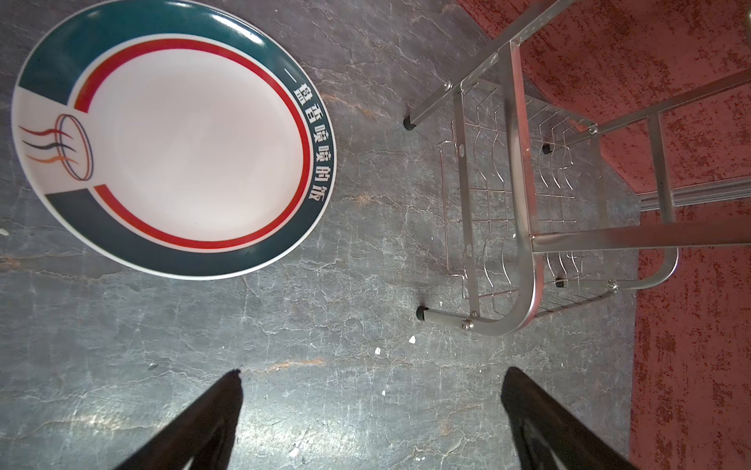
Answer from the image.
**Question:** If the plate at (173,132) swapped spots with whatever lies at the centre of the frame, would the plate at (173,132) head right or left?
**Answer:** Right

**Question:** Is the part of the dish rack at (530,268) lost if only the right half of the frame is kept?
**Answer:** No

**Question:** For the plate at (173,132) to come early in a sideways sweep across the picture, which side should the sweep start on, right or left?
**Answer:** Left

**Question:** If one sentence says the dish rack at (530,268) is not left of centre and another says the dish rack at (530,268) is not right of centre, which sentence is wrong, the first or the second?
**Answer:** The second

